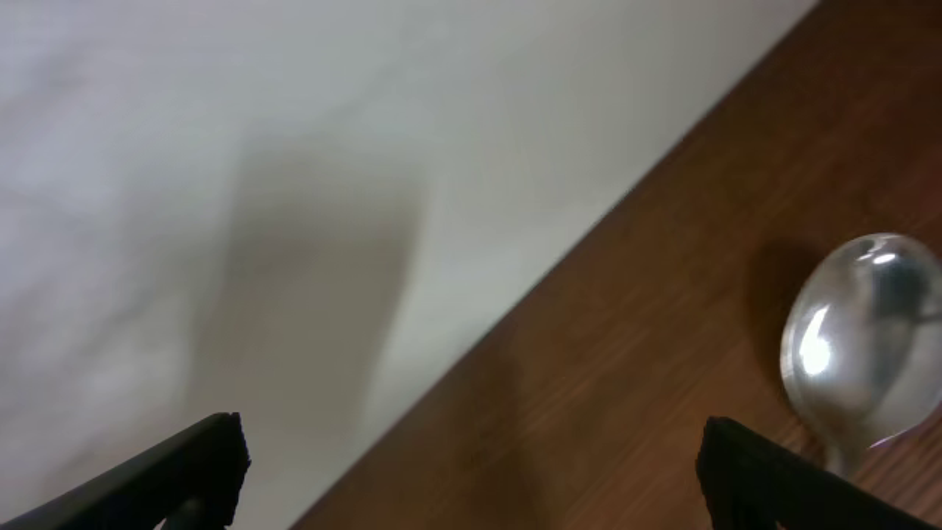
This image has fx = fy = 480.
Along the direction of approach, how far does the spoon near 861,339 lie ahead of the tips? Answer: The spoon near 861,339: 65mm.
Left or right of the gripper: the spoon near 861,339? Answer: From what I can see, right.
